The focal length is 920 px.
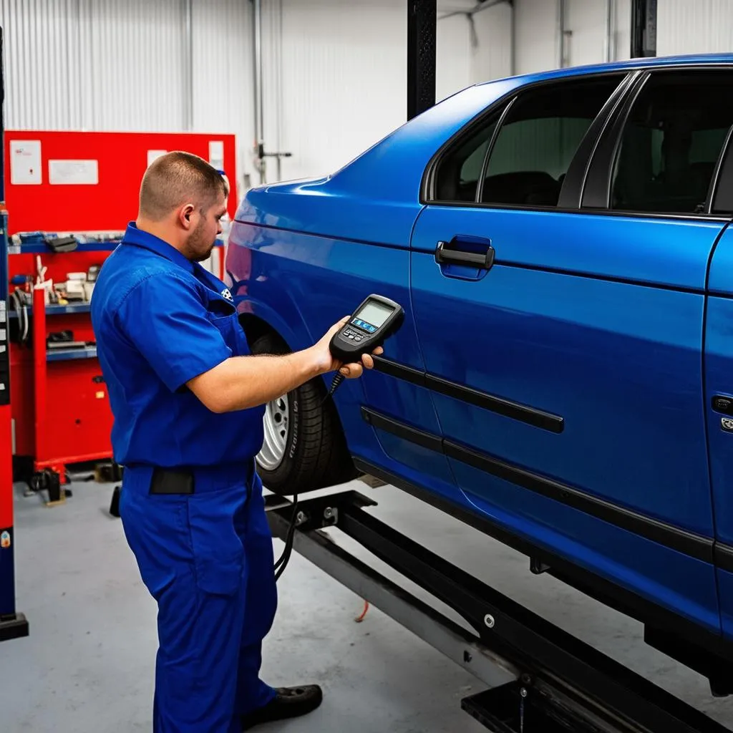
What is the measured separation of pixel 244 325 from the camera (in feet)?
10.9

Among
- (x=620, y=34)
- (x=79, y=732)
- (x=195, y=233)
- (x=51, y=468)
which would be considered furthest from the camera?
(x=620, y=34)

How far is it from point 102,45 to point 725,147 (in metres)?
6.68

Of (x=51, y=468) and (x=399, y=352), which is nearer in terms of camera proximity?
(x=399, y=352)

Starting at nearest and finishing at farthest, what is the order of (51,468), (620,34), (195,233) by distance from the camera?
(195,233)
(51,468)
(620,34)

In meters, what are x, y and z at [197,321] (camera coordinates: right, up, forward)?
(-0.40, 0.11, 2.19)

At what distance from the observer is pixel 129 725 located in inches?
115

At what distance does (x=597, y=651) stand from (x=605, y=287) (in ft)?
3.14

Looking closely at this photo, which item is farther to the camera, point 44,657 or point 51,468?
point 51,468

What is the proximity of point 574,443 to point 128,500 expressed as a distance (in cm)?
120

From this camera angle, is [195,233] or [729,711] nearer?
[195,233]

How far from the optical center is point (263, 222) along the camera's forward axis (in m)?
3.06

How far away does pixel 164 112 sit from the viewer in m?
7.78

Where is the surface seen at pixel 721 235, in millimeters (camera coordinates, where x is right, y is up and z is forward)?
(625, 230, 1625)

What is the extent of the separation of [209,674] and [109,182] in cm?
423

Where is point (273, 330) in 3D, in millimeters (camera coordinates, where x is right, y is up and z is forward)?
(-322, 126, 3209)

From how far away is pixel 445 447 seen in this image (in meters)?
2.34

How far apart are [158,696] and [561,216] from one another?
1623mm

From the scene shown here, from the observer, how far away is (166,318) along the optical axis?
214 centimetres

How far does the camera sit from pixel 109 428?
578 centimetres

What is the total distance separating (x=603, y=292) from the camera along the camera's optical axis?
1.80 metres

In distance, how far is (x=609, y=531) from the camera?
1.92m

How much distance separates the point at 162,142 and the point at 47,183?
2.55ft
